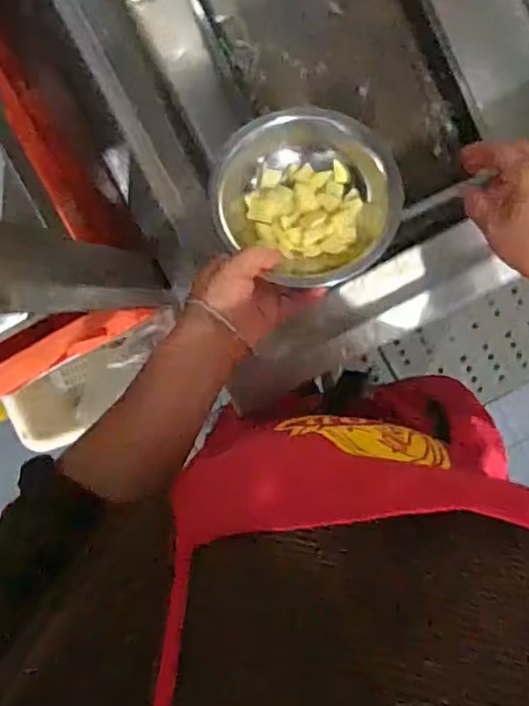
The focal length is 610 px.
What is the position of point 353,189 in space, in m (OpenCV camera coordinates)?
(0.086, -0.157, 0.580)

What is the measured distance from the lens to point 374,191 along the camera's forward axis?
0.547 metres

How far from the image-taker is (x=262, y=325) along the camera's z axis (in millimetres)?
548

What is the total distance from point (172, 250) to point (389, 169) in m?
0.244

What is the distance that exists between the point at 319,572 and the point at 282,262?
12.82 inches

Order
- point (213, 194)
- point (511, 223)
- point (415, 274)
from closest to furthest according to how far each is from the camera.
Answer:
point (511, 223) < point (213, 194) < point (415, 274)

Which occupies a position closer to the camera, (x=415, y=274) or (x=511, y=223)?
(x=511, y=223)

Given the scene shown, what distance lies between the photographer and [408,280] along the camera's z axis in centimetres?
64.5

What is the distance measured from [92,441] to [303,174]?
1.031ft

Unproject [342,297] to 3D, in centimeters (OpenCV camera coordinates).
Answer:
(8.5, -6.0, 65.2)

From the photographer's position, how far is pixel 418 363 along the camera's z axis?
1.417 meters

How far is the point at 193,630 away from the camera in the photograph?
9.79 inches

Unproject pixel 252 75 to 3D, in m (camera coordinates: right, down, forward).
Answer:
(-0.014, -0.377, 0.829)

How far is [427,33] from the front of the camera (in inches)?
32.48

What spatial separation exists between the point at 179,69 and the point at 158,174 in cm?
30.7

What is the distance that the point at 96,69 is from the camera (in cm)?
61.8

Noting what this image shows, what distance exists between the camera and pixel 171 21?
2.779ft

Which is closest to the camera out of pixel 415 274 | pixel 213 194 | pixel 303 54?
pixel 213 194

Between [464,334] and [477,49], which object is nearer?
[477,49]

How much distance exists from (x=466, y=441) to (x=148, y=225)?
0.426 metres

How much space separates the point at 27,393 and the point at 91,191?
19.30 inches

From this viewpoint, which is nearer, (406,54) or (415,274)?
(415,274)

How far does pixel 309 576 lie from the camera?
268 mm
